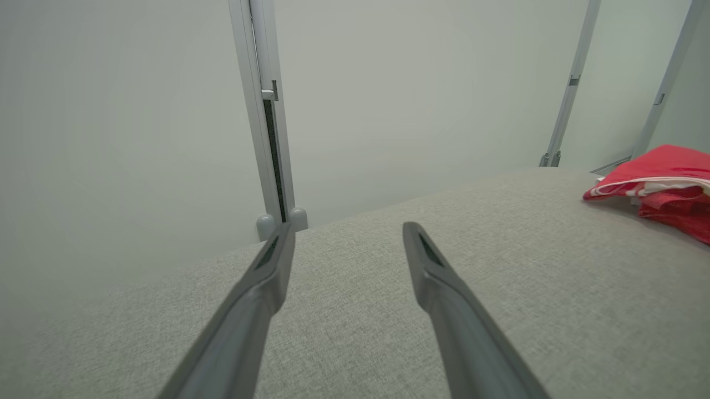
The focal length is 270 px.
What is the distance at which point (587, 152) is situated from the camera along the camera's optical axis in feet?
3.737

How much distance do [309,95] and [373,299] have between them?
0.462 m

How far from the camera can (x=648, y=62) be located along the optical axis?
41.18 inches

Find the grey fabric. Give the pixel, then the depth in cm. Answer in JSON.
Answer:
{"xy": [554, 277], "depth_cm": 22.5}

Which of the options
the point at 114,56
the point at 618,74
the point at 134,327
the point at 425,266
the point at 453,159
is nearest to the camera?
the point at 425,266

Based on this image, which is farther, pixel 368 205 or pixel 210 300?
pixel 368 205

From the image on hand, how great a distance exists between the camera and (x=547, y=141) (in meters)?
0.973

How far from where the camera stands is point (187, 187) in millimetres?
497

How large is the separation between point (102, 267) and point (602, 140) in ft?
5.745

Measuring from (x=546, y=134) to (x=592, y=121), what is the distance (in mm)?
294

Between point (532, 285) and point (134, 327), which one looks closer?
point (134, 327)

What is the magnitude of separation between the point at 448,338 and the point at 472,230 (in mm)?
250

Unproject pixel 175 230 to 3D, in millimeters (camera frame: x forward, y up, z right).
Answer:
(515, -39, -354)

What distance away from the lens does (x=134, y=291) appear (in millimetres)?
225

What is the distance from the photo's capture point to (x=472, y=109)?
0.751 metres

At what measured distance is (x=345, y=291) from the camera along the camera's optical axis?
211 mm

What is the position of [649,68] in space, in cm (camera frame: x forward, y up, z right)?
(107.3, 60.7, 124.5)

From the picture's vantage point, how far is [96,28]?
1.167ft
